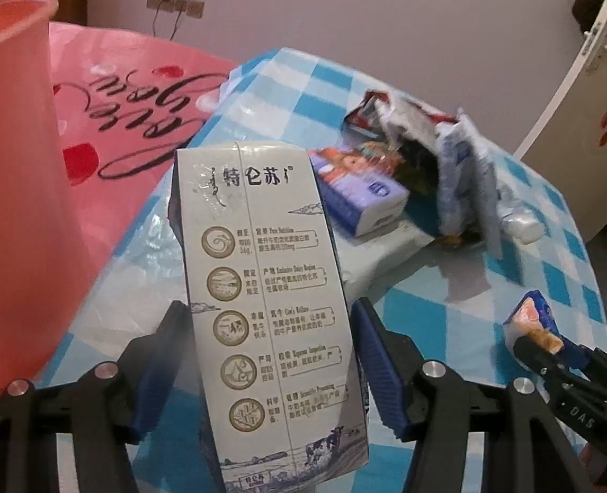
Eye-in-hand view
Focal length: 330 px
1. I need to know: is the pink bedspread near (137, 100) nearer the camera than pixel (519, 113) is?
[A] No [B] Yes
[B] Yes
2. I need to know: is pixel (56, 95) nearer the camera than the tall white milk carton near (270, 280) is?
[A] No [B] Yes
[A] No
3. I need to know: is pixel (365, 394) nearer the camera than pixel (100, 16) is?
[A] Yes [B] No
[A] Yes
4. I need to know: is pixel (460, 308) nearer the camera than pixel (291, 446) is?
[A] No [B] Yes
[A] No
